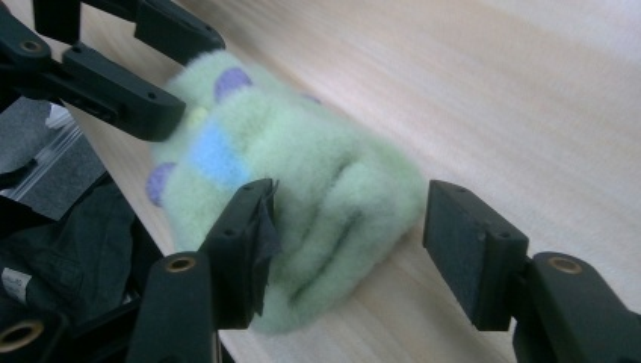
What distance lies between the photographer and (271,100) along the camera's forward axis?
0.321 ft

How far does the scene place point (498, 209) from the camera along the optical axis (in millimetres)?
122

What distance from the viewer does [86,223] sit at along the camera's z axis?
291 millimetres

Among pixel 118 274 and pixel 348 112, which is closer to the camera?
pixel 348 112

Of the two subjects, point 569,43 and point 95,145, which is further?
point 95,145

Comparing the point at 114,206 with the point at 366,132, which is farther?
the point at 114,206

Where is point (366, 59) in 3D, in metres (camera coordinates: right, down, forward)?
(0.023, -0.060, 0.161)

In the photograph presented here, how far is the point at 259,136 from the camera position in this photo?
0.309 feet

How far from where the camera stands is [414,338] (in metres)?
0.116

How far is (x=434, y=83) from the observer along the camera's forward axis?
14.6cm

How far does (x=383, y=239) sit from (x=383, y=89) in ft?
0.285

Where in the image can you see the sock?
(303,167)

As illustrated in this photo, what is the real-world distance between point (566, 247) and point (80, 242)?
0.342 metres

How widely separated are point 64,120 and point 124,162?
127.5 centimetres

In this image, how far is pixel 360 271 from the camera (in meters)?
0.094

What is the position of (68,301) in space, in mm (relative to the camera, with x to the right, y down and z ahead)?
(-206, 99, 268)

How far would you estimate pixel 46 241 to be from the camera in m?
0.301

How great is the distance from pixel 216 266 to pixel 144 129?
0.087 meters
